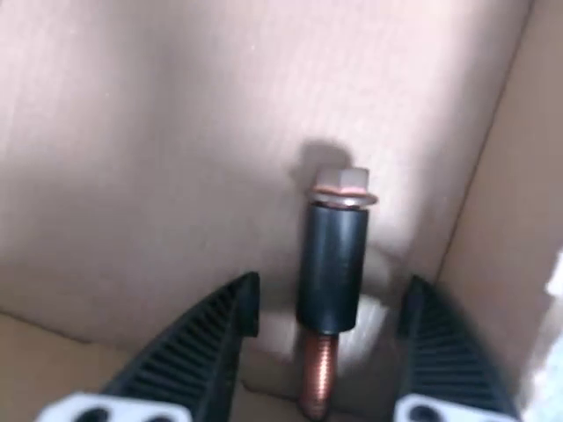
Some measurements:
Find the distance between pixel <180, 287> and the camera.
12.8 centimeters.
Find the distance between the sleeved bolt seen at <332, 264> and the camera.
11.7 centimeters.
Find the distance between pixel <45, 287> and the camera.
12.7 centimeters.
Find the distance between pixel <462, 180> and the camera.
13.6 centimeters.
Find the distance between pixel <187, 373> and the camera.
8.7 centimeters.
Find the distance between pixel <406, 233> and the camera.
13.5 centimeters.
